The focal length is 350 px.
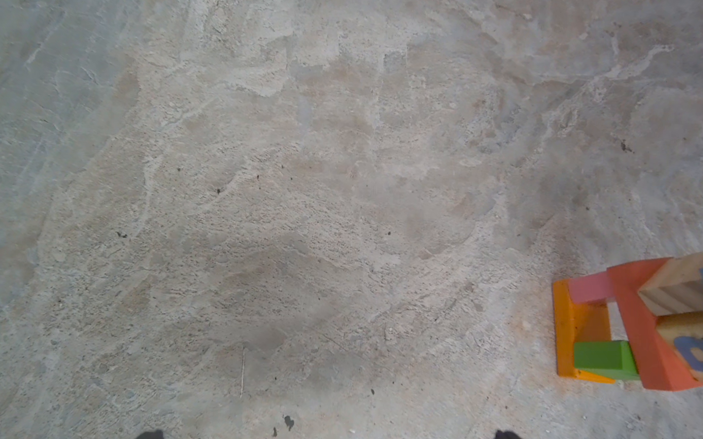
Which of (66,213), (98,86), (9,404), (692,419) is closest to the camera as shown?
(9,404)

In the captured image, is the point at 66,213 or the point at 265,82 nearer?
the point at 66,213

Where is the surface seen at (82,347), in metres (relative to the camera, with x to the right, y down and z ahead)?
(-0.141, 0.063, 0.167)

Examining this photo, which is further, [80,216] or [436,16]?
[436,16]

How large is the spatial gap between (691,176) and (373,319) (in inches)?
11.73

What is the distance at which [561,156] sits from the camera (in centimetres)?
28.4

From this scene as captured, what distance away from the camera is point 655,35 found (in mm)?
357

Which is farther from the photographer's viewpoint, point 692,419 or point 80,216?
point 692,419

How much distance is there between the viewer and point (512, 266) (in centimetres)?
24.3

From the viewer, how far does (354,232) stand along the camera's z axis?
22.4cm

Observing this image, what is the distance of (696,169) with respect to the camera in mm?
313

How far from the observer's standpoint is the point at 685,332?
16.8 centimetres

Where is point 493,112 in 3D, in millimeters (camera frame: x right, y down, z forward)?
(108, -75, 283)

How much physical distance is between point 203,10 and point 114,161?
4.81 inches

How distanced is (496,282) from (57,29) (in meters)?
0.325

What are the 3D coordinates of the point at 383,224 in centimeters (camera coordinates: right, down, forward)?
(2.0, 0.5, 23.0)

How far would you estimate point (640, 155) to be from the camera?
11.97 inches

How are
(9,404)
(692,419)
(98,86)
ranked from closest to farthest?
(9,404), (98,86), (692,419)

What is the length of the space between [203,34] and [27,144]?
0.417 ft

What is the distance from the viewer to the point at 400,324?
211mm

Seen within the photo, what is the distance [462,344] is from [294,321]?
106 mm

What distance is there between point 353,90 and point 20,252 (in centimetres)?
22.3

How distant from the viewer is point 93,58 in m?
0.221
